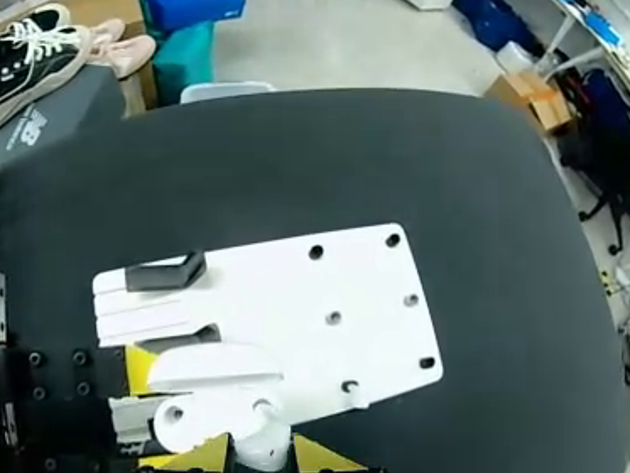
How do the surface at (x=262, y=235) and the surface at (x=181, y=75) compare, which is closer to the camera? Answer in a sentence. Comparing the surface at (x=262, y=235) and the surface at (x=181, y=75), the smaller distance from the camera belongs to the surface at (x=262, y=235).
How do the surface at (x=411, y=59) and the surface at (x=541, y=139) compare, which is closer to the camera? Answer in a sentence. Comparing the surface at (x=411, y=59) and the surface at (x=541, y=139), the smaller distance from the camera belongs to the surface at (x=541, y=139).
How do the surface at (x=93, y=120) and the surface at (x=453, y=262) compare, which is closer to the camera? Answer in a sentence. Comparing the surface at (x=93, y=120) and the surface at (x=453, y=262), the smaller distance from the camera belongs to the surface at (x=453, y=262).
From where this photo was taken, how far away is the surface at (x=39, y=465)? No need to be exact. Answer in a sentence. As far as I can tell, the surface at (x=39, y=465) is 9 centimeters from the camera.
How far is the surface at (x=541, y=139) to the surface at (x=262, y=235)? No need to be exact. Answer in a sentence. The straight-line distance between the surface at (x=541, y=139) and the surface at (x=262, y=235) is 54 centimeters.
